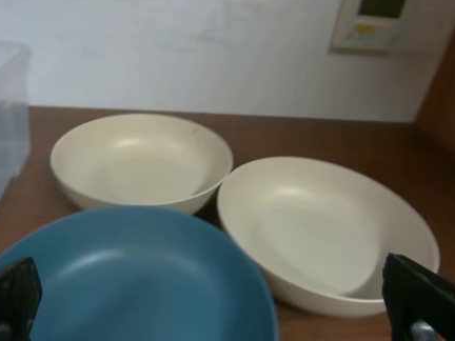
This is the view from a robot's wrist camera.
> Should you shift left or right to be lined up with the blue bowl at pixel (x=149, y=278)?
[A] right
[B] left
[B] left
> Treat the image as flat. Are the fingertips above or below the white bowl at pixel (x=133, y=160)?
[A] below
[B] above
[A] below
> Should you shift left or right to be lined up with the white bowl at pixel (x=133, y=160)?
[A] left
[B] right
[A] left
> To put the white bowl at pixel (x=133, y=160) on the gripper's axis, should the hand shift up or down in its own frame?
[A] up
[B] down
[B] down
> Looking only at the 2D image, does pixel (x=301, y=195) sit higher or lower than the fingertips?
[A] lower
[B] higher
[B] higher
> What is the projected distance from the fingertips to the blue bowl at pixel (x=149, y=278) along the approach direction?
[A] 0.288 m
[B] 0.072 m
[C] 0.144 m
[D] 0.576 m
[C] 0.144 m
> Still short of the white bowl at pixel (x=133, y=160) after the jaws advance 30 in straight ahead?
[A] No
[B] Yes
[A] No
